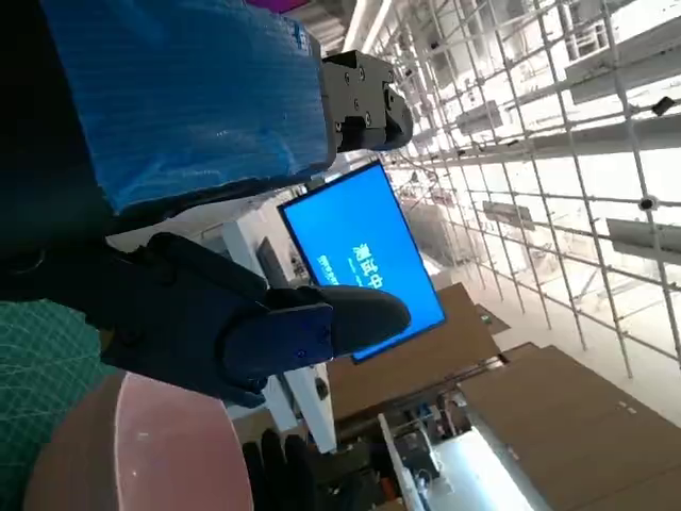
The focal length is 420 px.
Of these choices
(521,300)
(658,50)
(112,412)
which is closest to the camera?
(112,412)

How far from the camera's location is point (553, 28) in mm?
3069

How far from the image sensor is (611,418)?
236.4 cm

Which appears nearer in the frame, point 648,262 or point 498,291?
point 648,262

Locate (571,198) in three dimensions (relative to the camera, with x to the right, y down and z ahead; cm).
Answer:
(198.7, -51.0, 353.8)

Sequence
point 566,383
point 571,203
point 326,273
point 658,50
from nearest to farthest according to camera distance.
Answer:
point 326,273, point 658,50, point 566,383, point 571,203

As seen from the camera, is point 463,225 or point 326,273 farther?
point 463,225

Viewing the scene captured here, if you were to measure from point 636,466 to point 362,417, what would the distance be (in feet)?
8.195

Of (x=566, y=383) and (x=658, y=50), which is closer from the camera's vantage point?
(x=658, y=50)

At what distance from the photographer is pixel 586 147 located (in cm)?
296.8

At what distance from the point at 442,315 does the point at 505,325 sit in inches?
150.41

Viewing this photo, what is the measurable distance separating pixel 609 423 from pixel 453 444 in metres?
1.266

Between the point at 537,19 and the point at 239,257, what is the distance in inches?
127.09

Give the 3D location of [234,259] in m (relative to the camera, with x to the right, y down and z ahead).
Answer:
(-0.274, 0.002, 1.093)

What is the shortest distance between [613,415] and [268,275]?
90.10 inches

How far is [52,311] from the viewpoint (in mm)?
354

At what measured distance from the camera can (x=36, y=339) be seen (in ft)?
1.059

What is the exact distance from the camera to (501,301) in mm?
5365

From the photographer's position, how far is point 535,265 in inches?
181.66

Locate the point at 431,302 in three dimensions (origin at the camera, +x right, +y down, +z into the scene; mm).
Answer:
(308, 149, 1393)

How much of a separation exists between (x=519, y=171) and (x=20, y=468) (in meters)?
4.628

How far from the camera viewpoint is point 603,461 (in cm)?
213.5

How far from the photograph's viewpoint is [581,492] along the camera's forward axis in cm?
203.2
